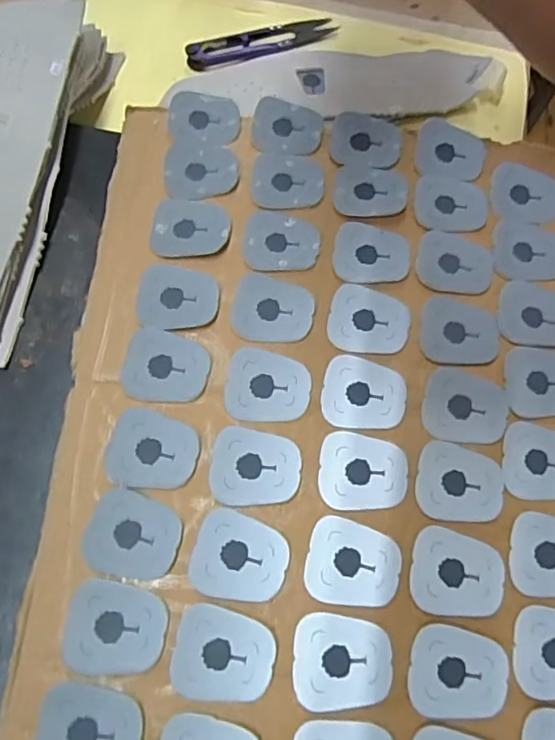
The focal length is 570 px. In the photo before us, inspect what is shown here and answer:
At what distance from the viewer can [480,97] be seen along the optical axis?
1.203 ft

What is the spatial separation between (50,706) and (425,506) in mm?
168

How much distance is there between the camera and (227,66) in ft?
1.197

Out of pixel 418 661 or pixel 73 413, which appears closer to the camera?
pixel 418 661

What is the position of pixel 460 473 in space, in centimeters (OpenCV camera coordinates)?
(8.2, 4.5, 25.5)

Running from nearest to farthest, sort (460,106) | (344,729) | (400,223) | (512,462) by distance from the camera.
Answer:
1. (344,729)
2. (512,462)
3. (400,223)
4. (460,106)

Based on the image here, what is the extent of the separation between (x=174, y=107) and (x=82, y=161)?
0.059m

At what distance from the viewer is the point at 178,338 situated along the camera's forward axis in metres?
0.269

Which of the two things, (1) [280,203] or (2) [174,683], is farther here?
(1) [280,203]

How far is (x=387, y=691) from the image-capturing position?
223mm

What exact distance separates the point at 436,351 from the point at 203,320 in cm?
11.3

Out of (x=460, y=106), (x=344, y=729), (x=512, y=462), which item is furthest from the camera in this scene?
(x=460, y=106)

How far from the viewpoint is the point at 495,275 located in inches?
11.47

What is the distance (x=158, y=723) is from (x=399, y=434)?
15.1 cm

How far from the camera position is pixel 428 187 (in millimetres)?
308

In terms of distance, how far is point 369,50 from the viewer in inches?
14.99

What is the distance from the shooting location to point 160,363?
26.4 cm

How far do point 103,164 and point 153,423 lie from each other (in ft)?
0.495

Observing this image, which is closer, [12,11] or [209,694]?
[209,694]

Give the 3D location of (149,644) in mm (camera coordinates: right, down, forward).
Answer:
(-50, 106, 225)

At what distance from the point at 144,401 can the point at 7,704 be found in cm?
12.8

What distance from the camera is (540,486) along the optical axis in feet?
0.846

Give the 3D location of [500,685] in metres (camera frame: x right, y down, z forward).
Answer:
(0.088, 0.123, 0.226)
